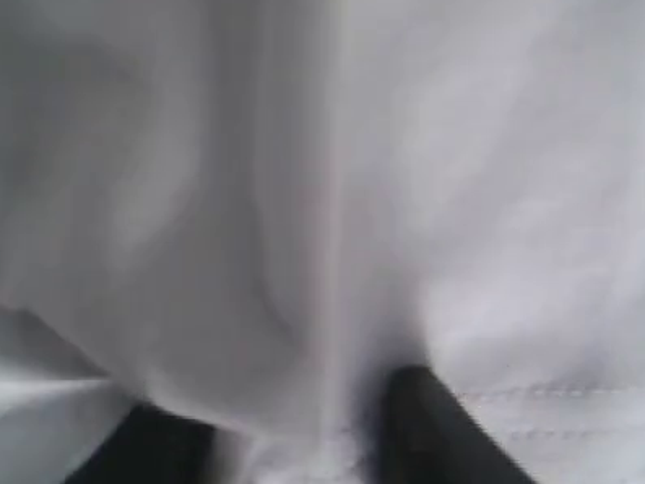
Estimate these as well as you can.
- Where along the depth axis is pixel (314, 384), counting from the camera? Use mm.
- Approximately 120 millimetres.
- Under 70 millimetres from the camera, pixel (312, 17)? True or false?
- False.
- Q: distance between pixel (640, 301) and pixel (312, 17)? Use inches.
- Approximately 3 inches.
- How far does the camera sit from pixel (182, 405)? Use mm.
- Approximately 102 millimetres.
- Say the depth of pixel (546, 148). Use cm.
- Approximately 11 centimetres.
